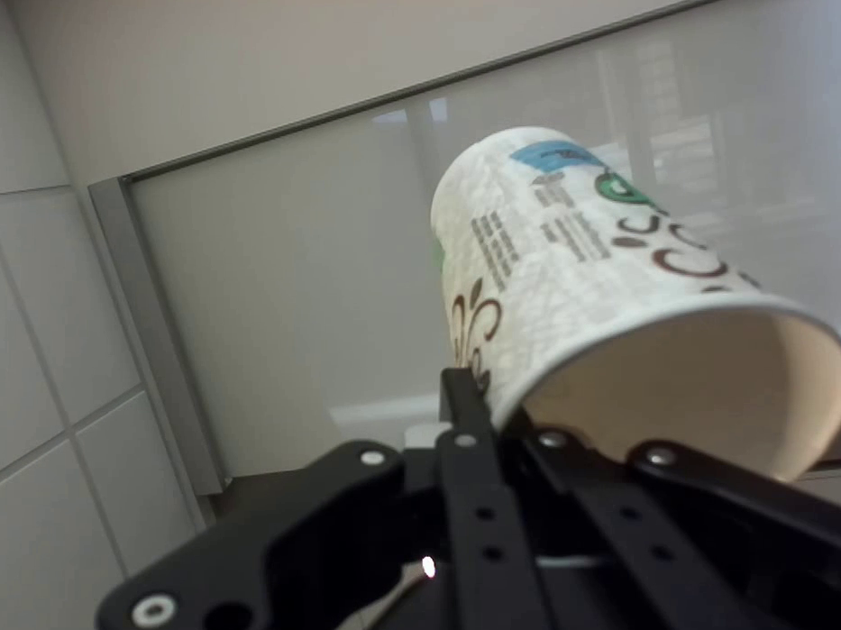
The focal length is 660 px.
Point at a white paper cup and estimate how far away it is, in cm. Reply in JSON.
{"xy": [569, 255], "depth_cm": 14.7}
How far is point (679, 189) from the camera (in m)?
1.289
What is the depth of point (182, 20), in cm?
141.4
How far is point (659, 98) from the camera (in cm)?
126.3
